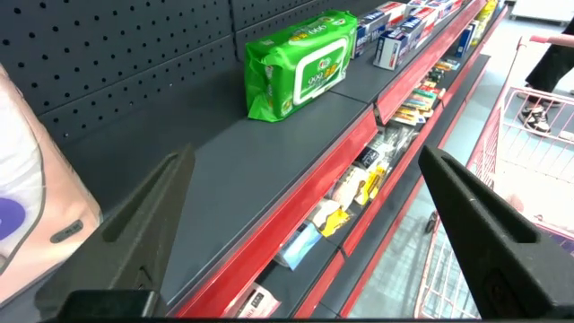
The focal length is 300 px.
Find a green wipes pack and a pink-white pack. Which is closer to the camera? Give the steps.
Green wipes pack: at (297, 63), depth ≈ 38.9 cm
Pink-white pack: at (36, 198), depth ≈ 24.0 cm
Comparison: 24.0 < 38.9
Answer: pink-white pack
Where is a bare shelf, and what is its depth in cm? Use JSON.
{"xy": [269, 157], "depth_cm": 38.3}
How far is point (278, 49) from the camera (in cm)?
37.0
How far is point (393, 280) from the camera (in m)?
1.19
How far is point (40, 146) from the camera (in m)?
0.23
